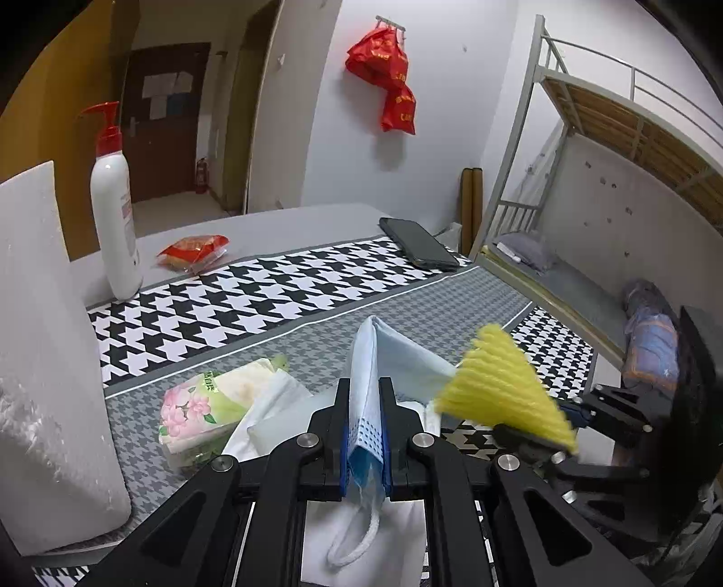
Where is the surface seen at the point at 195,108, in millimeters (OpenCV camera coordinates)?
(-2029, -2492, 2199)

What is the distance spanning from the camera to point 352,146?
48.32 inches

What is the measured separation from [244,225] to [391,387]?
1.219 feet

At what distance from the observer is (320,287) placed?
289 millimetres

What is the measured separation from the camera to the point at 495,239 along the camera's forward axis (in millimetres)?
1391

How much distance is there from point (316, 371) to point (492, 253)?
135.9cm

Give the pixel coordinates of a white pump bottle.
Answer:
(113,203)

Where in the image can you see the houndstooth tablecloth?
(270, 289)

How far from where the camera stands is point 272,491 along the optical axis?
56 millimetres

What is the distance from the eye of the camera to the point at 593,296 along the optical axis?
1256 mm

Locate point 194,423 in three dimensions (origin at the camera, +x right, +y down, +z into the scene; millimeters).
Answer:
(-84, 54, 113)

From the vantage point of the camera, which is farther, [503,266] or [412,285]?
[503,266]

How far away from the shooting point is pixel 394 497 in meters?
0.067

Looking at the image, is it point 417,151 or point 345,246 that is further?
point 417,151

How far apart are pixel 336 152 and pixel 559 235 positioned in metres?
1.711

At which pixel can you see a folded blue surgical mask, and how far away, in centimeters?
[367, 361], 12.1 centimeters

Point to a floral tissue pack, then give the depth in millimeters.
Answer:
[199,406], 118 millimeters

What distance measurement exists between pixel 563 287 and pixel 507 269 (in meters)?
0.350

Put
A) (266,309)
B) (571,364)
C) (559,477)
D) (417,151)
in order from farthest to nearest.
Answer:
(417,151)
(571,364)
(266,309)
(559,477)

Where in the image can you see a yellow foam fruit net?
(502, 384)

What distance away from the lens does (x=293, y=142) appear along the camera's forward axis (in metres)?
1.191

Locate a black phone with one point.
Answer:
[417, 244]

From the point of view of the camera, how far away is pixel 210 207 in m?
2.452
